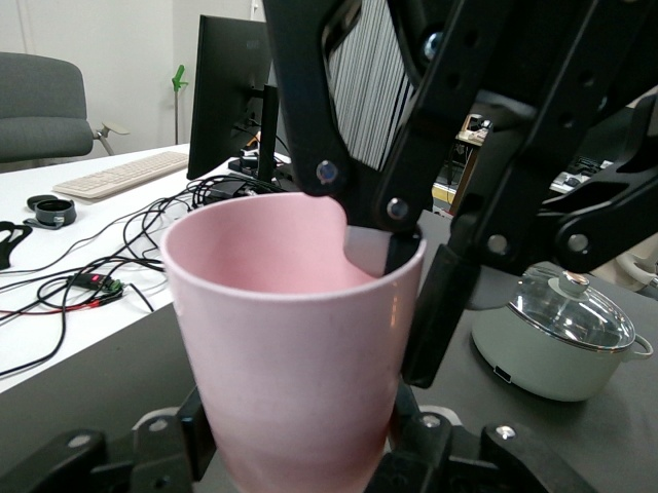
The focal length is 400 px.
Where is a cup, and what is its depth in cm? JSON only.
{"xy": [295, 336], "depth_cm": 8.1}
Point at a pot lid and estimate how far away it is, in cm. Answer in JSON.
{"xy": [558, 302], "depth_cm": 68.2}
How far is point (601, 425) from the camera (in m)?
0.655
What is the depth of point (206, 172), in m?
0.910
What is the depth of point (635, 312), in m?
1.009
